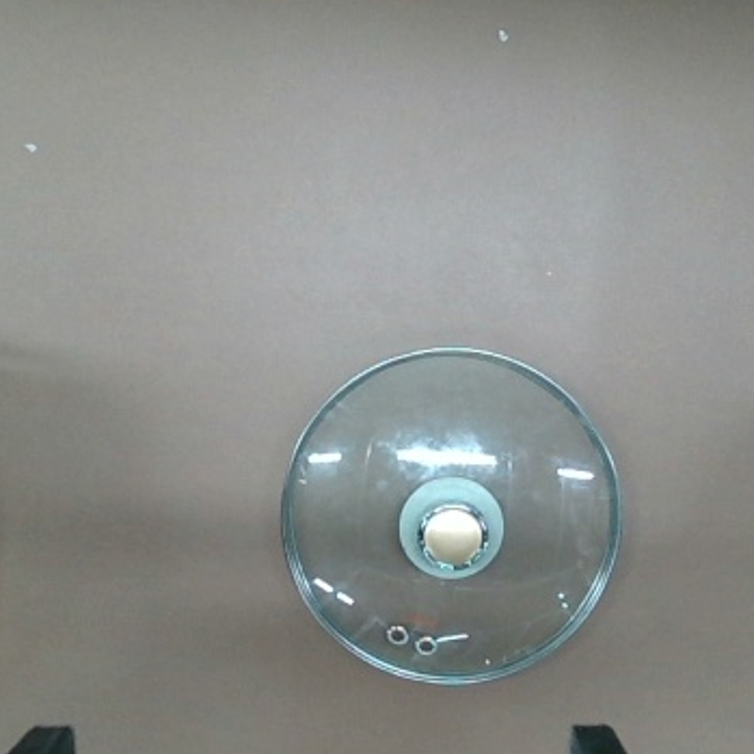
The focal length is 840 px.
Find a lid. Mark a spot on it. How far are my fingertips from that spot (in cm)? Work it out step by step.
Where the fingertips would meet: pixel (325, 745), depth ≈ 16.4 cm
Lid: pixel (454, 495), depth ≈ 56.6 cm
Forward = object depth - fingertip depth = 56.6 - 16.4 = 40.2 cm
Right of the fingertips ≈ 6.2 cm
Down from the fingertips ≈ -1.7 cm
Distance = √(forward² + right² + down²) = √(40.2² + 6.2² + (-1.7)²) = 40.7 cm
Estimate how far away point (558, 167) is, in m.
0.572
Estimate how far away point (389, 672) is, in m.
0.605
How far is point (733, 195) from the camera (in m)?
0.569
